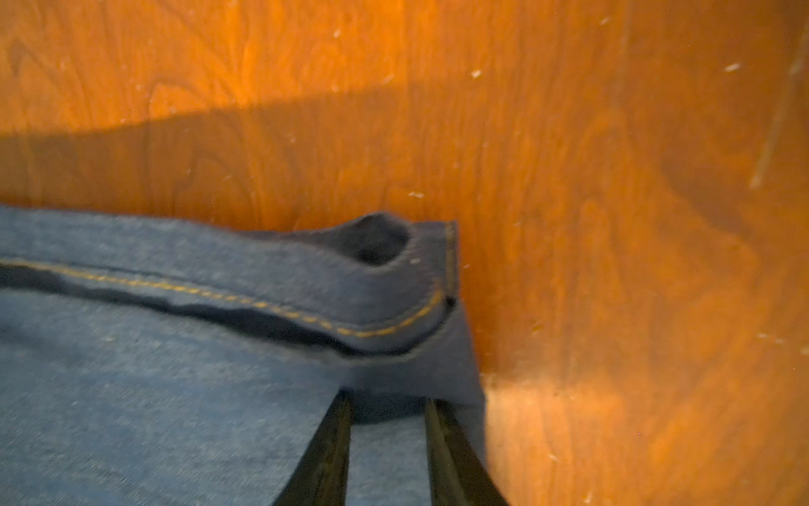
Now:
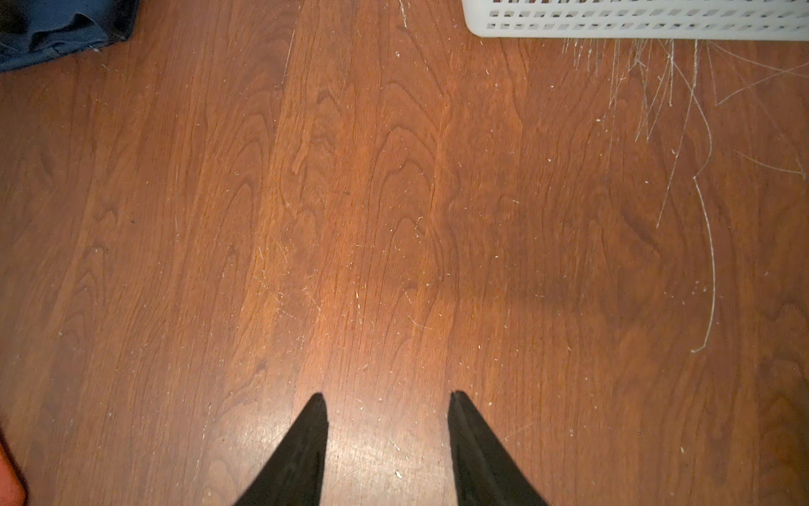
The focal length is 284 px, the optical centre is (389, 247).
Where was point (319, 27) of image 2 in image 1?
out of view
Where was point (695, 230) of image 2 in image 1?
out of view
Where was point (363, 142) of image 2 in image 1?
[113, 138]
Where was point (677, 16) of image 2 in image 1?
out of view
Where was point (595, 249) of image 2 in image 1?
[596, 265]
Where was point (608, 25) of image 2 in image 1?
out of view
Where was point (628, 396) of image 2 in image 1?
out of view
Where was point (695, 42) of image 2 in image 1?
out of view
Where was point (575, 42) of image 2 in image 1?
out of view
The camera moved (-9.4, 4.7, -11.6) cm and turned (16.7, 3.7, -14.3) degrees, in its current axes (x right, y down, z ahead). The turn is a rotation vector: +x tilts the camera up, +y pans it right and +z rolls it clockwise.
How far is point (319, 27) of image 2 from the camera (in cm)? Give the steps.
In image 1: out of view, so can't triangulate
Depth ≈ 26.5 cm
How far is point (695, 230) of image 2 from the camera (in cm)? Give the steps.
In image 1: out of view, so can't triangulate
Depth ≈ 19.8 cm
